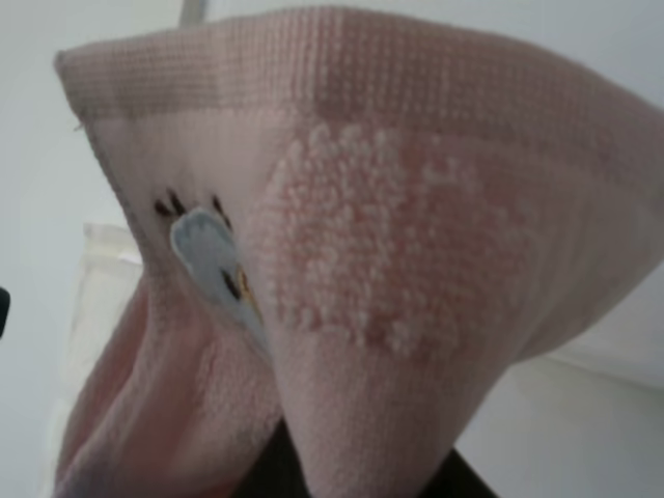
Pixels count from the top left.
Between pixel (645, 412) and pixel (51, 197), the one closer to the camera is pixel (645, 412).
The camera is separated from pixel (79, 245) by 17.8 in.
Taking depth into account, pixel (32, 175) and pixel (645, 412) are 17.4 in apart.
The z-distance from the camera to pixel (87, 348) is 17.3 in.
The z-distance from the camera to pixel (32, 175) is 19.2 in.
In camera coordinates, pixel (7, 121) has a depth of 20.2 in.
